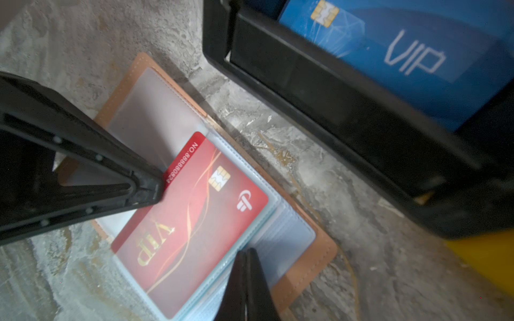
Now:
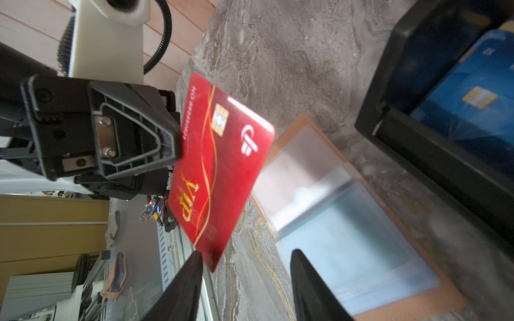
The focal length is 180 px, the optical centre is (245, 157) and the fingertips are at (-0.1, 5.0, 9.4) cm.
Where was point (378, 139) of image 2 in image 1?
[234, 65]
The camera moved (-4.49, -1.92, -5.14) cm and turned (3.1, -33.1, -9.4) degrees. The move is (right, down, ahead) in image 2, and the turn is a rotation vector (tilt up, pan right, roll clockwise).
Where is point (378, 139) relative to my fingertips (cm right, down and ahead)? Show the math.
In image 1: (234, 65)
Lens distortion: small
With the camera's turn undone = (234, 65) rotated by (-3.1, 33.1, 9.4) degrees = (364, 71)
Parallax in y = 71 - 139 = -68 px
Pixels from centre = 71 - 157 = -86 px
Depth = (focal length * move down - pixels from centre * move ahead) / parallax = (180 * (-1.92) - (-86) * (-5.14)) / (-68) = (-345.6 - 442.04) / (-68) = -787.64 / (-68) = 11.6 cm
Right of the camera = (x - centre x) * depth / focal length = (378 - 245) * 11.6 / 180 = 8.6 cm
Down from the camera = (y - centre y) * depth / focal length = (139 - 157) * 11.6 / 180 = -1.2 cm
Offset = (right, down, depth) - fingertips = (8.6, -1.2, 11.6) - (-0.1, 5.0, 9.4) = (8.7, -6.2, 2.2) cm
Between the fingers? no
